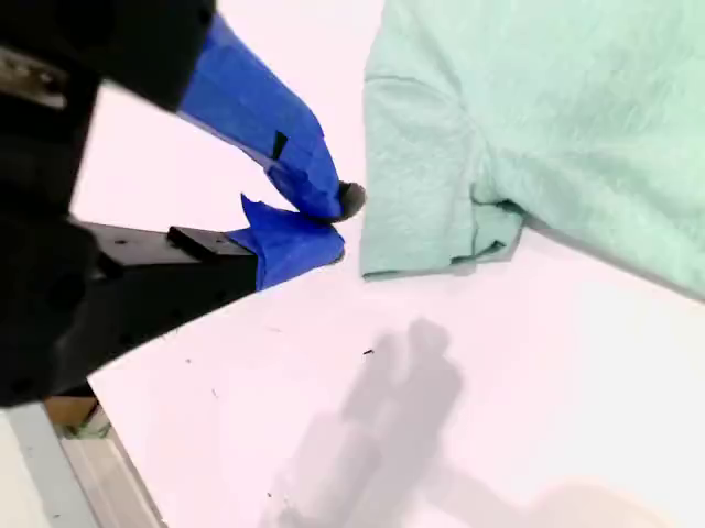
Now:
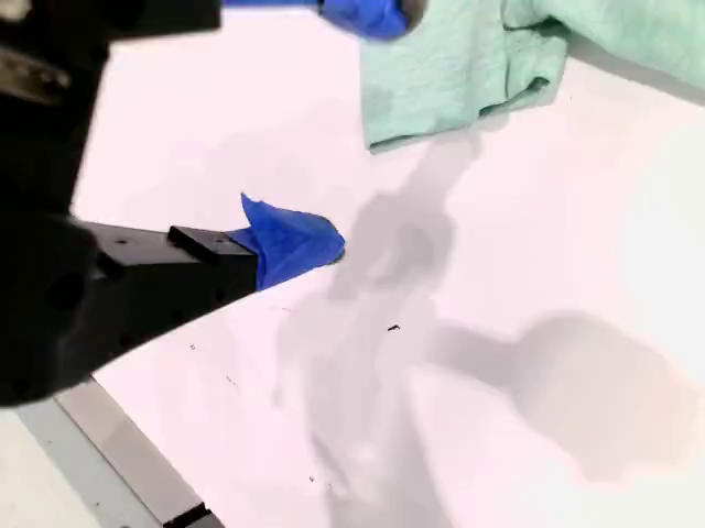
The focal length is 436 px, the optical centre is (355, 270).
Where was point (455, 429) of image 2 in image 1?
[403, 455]
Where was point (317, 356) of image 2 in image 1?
[296, 377]
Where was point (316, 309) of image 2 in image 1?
[303, 334]
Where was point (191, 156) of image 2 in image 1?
[227, 199]
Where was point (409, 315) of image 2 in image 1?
[379, 346]
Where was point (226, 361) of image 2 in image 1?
[216, 374]
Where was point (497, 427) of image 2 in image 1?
[439, 455]
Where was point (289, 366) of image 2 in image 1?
[269, 384]
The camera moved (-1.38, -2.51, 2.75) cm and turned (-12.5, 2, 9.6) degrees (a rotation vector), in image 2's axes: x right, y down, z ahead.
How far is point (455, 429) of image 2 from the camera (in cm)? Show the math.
In image 1: (403, 455)
Lens distortion: small
Without the rotation = (403, 455) rotated by (12.5, -2, -9.6) degrees = (406, 342)
Parallax in y = 342 - 429 = -87 px
Pixels from centre = 342 - 270 = 72 px
Depth = (focal length * move down - pixels from centre * move ahead) / parallax = (436 * (-2.51) - 72 * 2.75) / (-87) = (-1094.36 - 198) / (-87) = -1292.36 / (-87) = 14.9 cm
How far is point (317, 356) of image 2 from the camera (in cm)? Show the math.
In image 1: (296, 377)
Lens distortion: small
Without the rotation = (296, 377) rotated by (12.5, -2, -9.6) degrees = (293, 290)
Parallax in y = 290 - 356 = -66 px
Pixels from centre = 290 - 270 = 20 px
Depth = (focal length * move down - pixels from centre * move ahead) / parallax = (436 * (-2.51) - 20 * 2.75) / (-66) = (-1094.36 - 55) / (-66) = -1149.36 / (-66) = 17.4 cm
